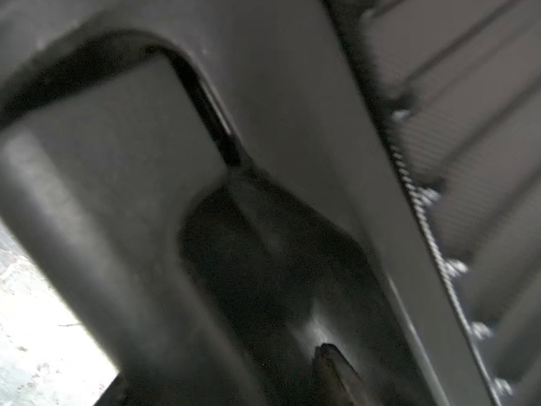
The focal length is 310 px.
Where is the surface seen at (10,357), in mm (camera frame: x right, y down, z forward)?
(-200, 111, 213)

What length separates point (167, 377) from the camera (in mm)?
62

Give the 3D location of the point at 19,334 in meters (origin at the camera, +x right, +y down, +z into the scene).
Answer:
(-0.194, 0.095, 0.215)

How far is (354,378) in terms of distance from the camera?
0.249ft

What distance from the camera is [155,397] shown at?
6.2 cm

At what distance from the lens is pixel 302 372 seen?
3.50 inches

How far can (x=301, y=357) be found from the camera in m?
0.090

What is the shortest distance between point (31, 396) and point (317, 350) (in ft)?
0.865

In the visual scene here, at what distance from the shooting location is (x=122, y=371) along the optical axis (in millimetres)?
61

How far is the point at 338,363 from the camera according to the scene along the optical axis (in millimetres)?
80

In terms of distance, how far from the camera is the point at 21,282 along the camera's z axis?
0.699ft
